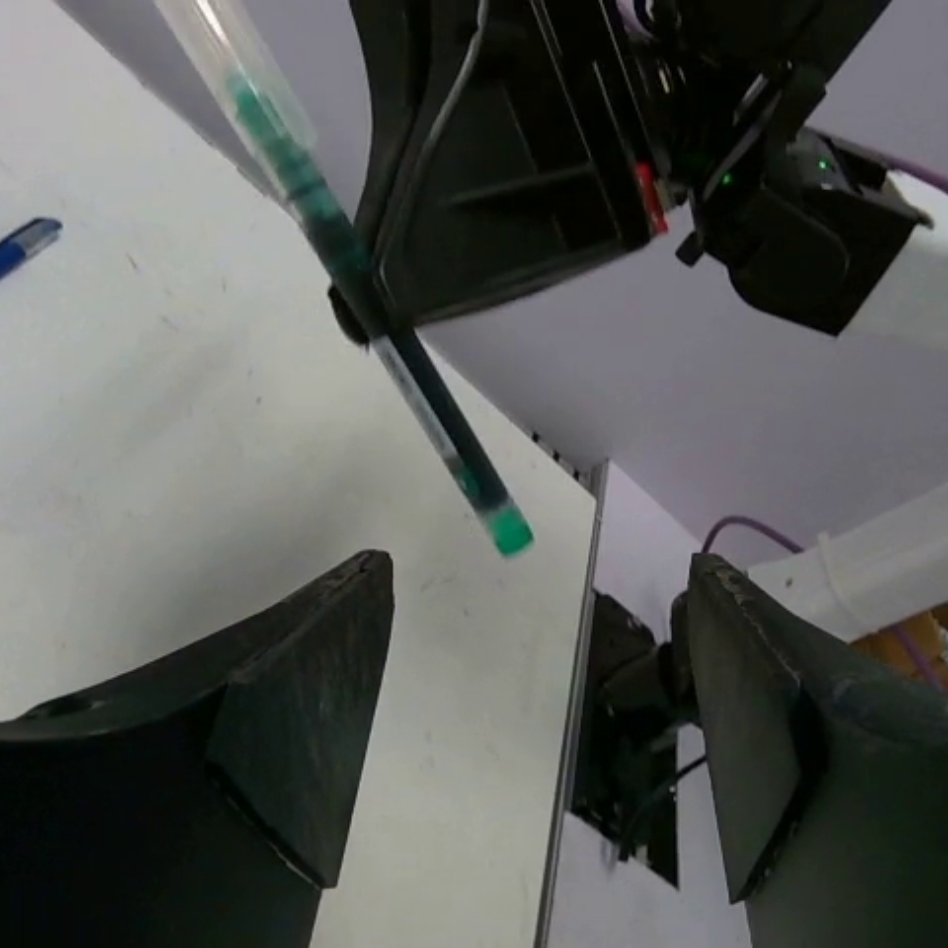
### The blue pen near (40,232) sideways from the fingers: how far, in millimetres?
Left by 286 millimetres

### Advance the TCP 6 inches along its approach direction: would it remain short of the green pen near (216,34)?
No

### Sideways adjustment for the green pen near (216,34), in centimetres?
Left by 6.3 centimetres

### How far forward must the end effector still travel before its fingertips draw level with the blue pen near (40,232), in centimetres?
29.2 centimetres

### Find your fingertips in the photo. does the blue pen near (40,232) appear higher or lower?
Higher

